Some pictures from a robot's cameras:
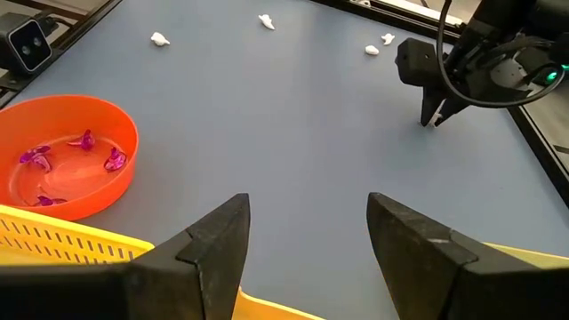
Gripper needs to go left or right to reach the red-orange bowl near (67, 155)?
left
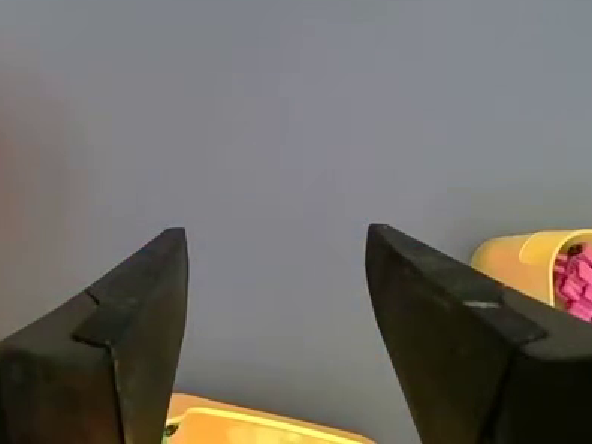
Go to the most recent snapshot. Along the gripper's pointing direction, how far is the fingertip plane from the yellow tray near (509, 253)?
11.2 cm
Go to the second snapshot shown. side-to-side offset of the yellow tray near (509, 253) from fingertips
right by 12.6 cm
